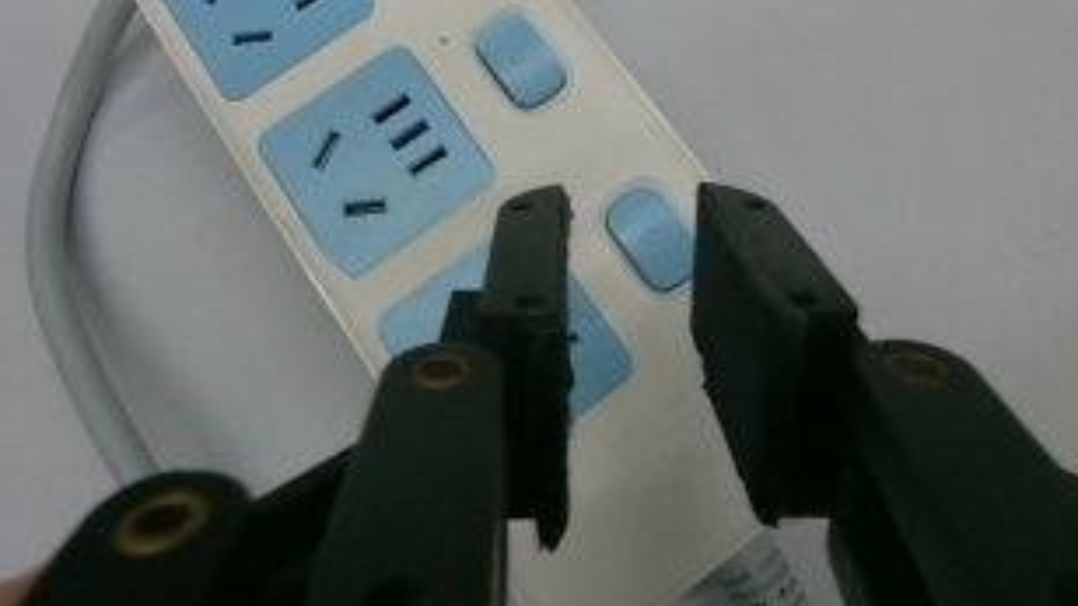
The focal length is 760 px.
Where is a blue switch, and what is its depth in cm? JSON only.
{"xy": [519, 57], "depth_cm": 14.3}
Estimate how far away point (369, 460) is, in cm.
6.0
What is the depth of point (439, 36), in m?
0.146
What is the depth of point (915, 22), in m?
0.175
